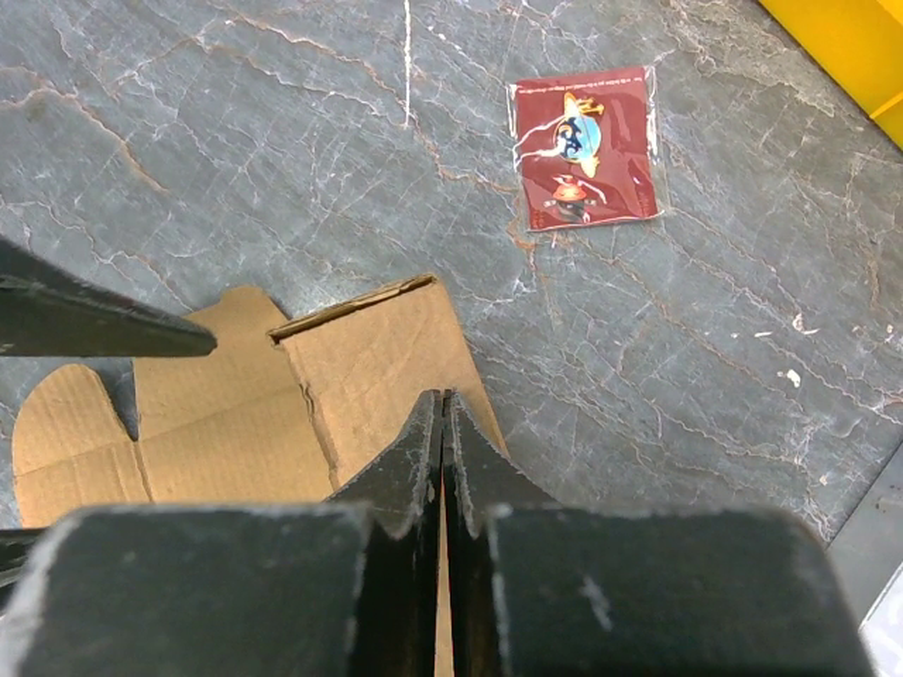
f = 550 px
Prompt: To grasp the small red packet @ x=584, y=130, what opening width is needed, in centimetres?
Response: 6.7cm.

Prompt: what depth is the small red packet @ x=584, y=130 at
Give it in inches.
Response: 9.8in.

